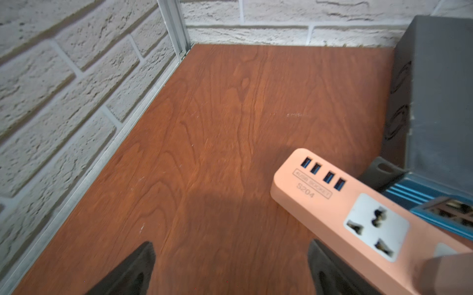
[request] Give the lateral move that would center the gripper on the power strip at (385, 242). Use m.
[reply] right 0.105 metres
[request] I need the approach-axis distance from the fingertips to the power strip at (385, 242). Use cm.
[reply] 1.3 centimetres
